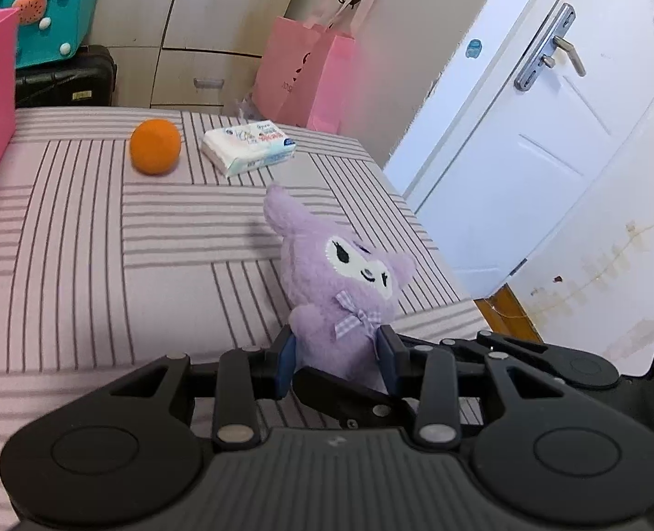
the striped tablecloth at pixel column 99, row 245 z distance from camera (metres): 0.172
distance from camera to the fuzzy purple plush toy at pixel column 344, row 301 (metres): 0.153
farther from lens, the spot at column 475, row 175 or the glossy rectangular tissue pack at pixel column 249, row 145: spot at column 475, row 175
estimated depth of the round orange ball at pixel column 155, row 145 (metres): 0.208
